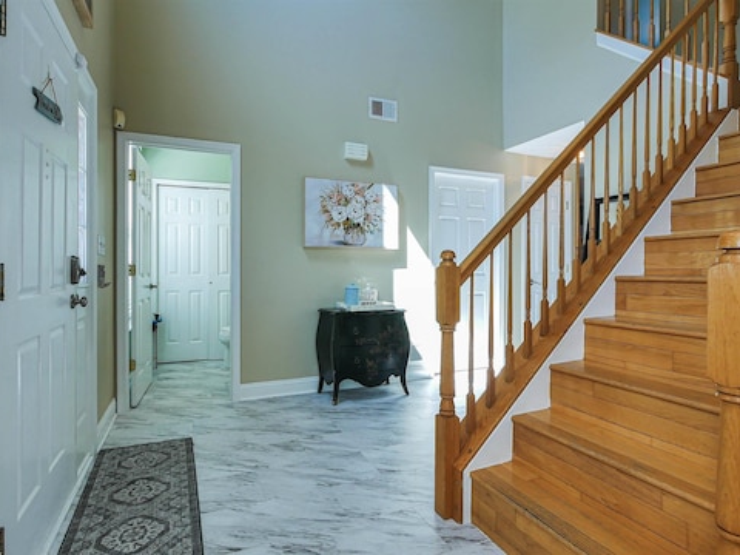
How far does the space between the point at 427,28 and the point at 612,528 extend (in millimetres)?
4221

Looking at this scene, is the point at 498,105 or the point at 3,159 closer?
the point at 3,159

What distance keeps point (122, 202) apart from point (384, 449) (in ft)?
8.03

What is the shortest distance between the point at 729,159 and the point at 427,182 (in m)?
2.20

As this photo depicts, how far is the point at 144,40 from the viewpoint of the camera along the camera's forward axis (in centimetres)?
330

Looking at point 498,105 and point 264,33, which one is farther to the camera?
point 498,105

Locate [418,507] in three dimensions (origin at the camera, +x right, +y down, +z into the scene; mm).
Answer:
(206, 992, 1982)

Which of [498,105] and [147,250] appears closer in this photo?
[147,250]

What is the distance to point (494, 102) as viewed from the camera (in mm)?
4620

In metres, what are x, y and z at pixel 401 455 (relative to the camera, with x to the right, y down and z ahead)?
(0.17, 0.99, 2.56)

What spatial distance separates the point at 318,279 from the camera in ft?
12.6

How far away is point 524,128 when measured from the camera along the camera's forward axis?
4.43 m

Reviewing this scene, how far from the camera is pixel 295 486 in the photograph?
217 centimetres

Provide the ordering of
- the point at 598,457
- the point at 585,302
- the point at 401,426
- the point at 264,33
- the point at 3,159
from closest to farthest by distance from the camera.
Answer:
1. the point at 3,159
2. the point at 598,457
3. the point at 585,302
4. the point at 401,426
5. the point at 264,33

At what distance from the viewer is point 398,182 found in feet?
13.6

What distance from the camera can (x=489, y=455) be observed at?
193cm

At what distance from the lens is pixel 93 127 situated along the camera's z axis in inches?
98.0

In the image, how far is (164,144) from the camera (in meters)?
3.34

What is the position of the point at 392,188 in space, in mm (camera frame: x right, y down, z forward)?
(194, -792, 4103)

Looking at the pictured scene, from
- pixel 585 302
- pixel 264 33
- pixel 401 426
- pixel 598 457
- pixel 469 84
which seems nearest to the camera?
pixel 598 457

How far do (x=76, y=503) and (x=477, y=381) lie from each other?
322cm

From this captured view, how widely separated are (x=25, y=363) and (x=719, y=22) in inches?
165

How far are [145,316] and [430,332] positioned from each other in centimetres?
252
